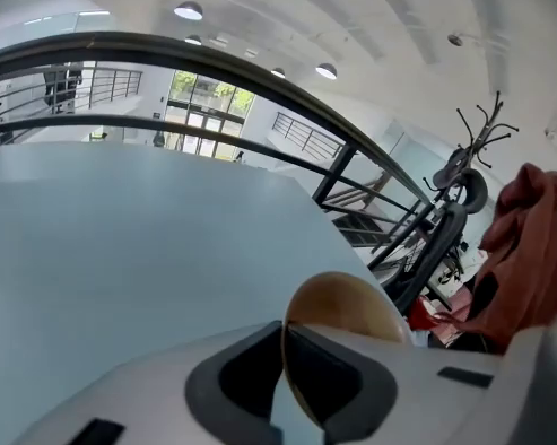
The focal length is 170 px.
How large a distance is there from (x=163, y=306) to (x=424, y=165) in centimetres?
587.2

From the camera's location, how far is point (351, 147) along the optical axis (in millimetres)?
736

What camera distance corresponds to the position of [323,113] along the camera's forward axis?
558mm

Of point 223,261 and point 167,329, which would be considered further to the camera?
point 223,261

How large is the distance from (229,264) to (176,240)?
3.12 inches

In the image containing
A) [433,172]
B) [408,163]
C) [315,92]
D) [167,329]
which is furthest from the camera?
[315,92]

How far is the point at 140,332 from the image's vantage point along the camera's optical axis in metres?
0.113

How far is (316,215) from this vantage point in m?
0.452

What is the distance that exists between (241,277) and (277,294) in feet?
0.175

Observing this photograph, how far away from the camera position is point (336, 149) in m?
4.850

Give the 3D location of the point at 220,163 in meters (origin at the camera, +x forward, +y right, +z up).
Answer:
(0.441, -0.154, 0.161)

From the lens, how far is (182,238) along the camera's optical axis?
0.214m

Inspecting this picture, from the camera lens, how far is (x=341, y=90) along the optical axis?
4.452 metres

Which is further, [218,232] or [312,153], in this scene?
[312,153]

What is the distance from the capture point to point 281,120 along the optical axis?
6919 mm

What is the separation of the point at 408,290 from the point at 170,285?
2.472 ft

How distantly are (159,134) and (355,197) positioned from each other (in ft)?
23.737

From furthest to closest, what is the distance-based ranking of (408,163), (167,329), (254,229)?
(408,163) → (254,229) → (167,329)

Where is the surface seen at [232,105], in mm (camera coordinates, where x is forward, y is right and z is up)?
(6483, -1933, 4982)

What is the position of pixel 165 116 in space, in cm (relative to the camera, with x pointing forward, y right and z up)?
(578.5, -457.3, 442.6)

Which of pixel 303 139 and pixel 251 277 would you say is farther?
pixel 303 139

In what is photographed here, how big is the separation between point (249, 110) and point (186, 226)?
8038 mm

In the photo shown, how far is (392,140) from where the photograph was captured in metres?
4.321
